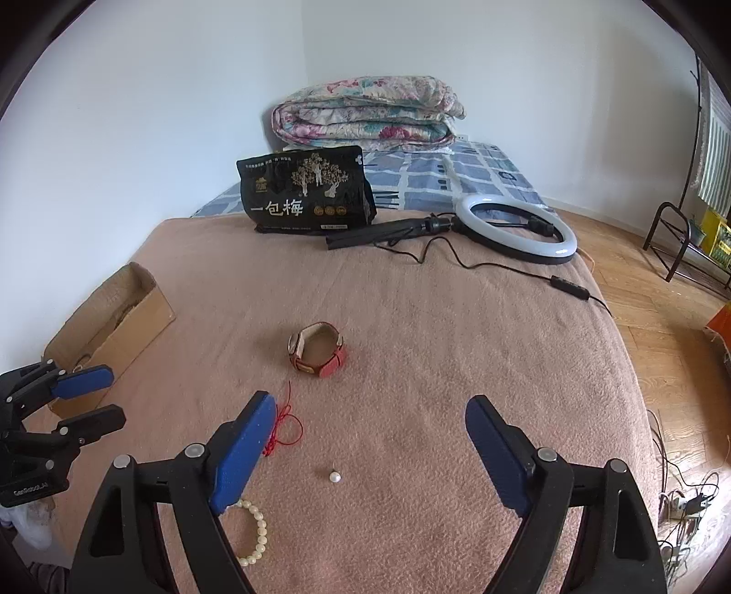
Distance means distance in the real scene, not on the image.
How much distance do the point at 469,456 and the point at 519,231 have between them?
1.408ft

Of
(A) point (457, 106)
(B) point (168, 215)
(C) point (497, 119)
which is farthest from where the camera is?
(C) point (497, 119)

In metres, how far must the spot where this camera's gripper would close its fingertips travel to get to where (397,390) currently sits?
0.138

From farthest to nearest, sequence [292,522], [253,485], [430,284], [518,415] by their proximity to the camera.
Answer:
[430,284] > [518,415] > [253,485] > [292,522]

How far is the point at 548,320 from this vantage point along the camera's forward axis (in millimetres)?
309

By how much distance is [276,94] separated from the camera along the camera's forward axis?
0.919 metres

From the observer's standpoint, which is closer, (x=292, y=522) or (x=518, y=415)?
(x=292, y=522)

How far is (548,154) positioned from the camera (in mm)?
1136

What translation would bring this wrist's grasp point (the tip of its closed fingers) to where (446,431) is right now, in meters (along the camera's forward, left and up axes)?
(0.098, -0.069, -0.065)

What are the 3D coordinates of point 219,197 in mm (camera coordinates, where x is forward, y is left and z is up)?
(761, 483, 389)

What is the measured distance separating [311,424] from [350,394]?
0.047 meters

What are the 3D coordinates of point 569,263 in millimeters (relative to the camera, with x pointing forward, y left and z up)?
(398, -357, 95)

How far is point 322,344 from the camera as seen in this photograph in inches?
11.90

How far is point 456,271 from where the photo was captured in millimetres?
384

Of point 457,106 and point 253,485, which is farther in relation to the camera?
point 457,106

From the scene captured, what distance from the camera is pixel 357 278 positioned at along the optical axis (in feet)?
1.261

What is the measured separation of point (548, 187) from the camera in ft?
4.173

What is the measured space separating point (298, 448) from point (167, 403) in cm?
17.2

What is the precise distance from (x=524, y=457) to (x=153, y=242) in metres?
0.768

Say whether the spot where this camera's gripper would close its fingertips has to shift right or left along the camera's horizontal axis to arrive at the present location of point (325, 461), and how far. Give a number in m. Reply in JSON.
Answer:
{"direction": "left", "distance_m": 0.037}

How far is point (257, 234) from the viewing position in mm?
500

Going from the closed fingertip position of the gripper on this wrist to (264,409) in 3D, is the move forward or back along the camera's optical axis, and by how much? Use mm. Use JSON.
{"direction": "back", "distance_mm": 27}

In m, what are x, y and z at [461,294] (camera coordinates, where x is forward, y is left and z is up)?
(0.351, -0.122, 0.030)

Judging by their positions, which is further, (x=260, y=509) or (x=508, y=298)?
(x=508, y=298)

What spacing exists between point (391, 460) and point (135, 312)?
356 mm

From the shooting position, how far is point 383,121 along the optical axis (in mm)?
909

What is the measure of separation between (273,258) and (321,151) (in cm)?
18.9
